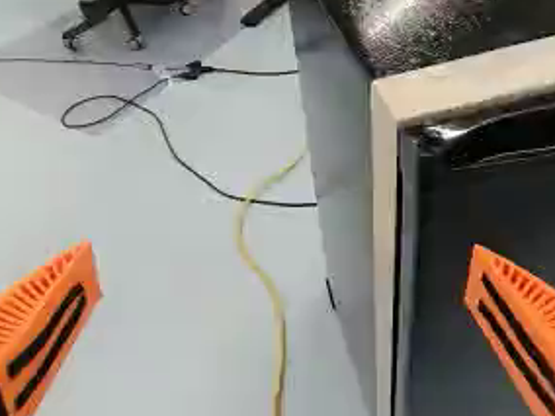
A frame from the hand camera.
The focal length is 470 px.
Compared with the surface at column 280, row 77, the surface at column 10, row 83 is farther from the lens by 11.4 inches.
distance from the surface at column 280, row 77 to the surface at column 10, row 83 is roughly 49.8 inches
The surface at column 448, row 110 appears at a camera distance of 11.3 inches.
